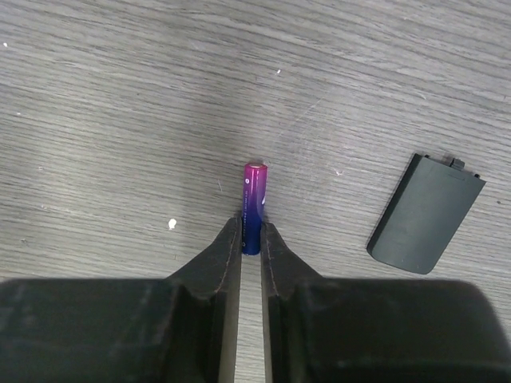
<question>Find the distance between the purple battery at pixel (254, 200) and the battery cover at pixel (425, 212). A rough figure will do.</question>
<answer>Measured point to point, the purple battery and the battery cover are 0.08 metres apart.</answer>
<question>I need the length of the battery cover. A rough figure will do.</question>
<answer>Measured end to end, the battery cover is approximately 0.06 metres.</answer>
<question>What's the camera depth reading for the purple battery? A rough figure will do.</question>
<answer>The range from the camera to the purple battery is 0.14 metres.</answer>
<question>how long is the purple battery actually, not in the image
A rough figure will do.</question>
<answer>The object referred to as the purple battery is roughly 0.04 metres long.</answer>
